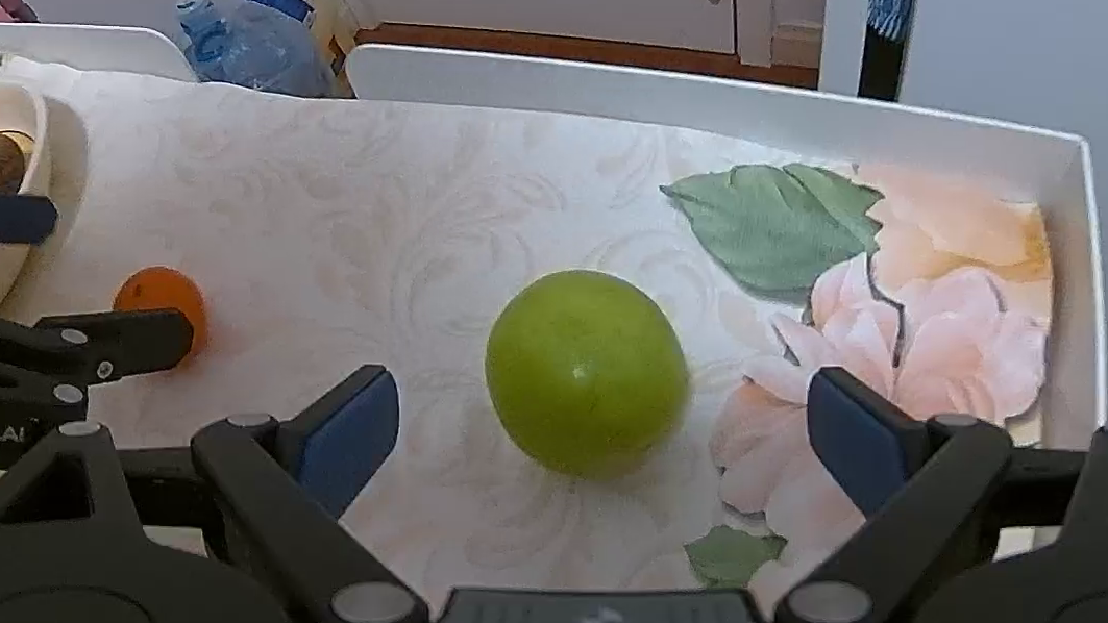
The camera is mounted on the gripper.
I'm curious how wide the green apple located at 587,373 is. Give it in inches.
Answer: To fit around the green apple located at 587,373, the fingers should spread 2.1 in.
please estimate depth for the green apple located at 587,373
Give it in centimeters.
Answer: The green apple located at 587,373 lies at roughly 18.2 cm from the camera.
